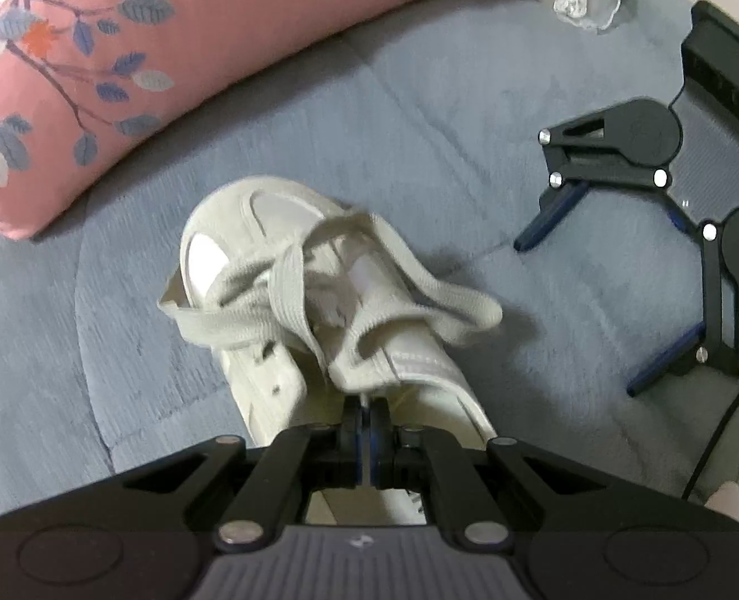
What's the depth of the point at (351, 349) in this frame in cm? Number only. 14.2
From this vantage point, how far off is the point at (571, 11) in cm? Number only. 32.7
Are the camera and the point at (239, 160) separated by more than 40 centimeters? Yes or no? no
Measure how much further back the point at (470, 7) is relative to the point at (243, 596). Report lengths in cm. Number only. 29.8
Depth of the point at (391, 265) from the viewer in cm? Number only. 18.3
